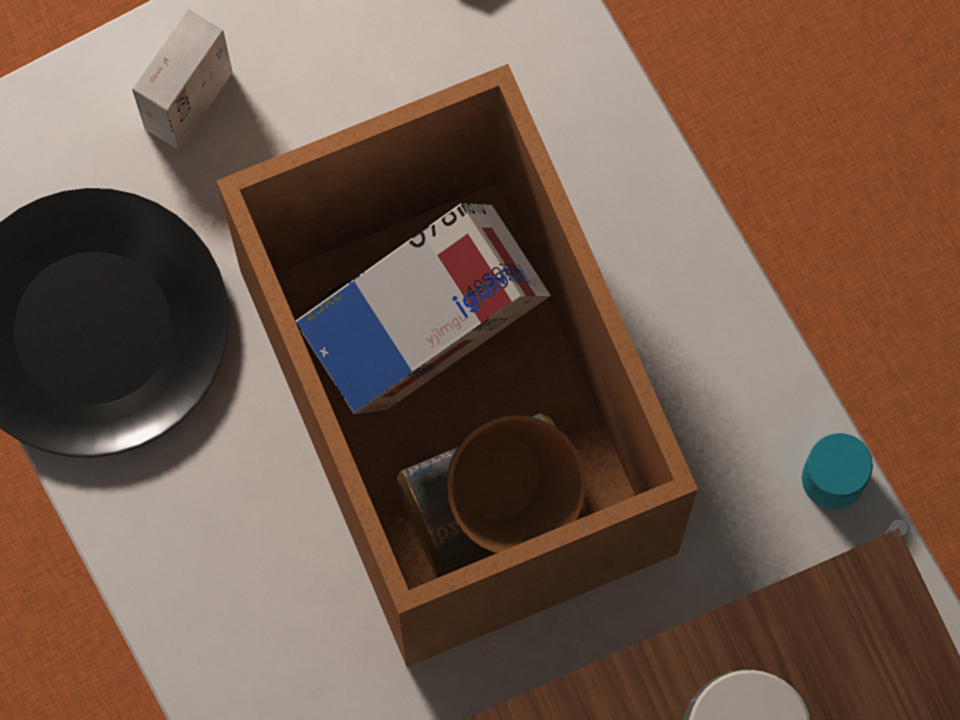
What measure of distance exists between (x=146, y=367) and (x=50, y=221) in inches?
4.82

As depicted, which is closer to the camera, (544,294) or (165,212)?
(544,294)

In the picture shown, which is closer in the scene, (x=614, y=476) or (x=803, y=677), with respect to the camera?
(x=803, y=677)

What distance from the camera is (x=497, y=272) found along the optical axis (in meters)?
2.091

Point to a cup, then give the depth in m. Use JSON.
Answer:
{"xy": [515, 482], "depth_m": 2.246}

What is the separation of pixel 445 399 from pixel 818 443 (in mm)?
258

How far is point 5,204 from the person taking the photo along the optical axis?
2.376 meters

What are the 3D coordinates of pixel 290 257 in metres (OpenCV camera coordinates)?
(-0.130, -0.070, 2.340)

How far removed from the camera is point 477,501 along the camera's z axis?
2.242 meters

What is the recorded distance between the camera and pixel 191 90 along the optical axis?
91.52 inches

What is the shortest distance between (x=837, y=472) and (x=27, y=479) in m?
1.143

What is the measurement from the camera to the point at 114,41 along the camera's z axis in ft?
7.889

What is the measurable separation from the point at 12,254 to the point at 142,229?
0.091m

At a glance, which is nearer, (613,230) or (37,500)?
(613,230)

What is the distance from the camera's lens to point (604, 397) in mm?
2274

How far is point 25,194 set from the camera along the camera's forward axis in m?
2.378

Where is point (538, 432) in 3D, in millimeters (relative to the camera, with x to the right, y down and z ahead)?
(38, 47, 2196)

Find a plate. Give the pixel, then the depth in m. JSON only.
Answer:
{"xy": [104, 322], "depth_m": 2.352}

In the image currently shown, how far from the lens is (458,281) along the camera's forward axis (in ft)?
6.882
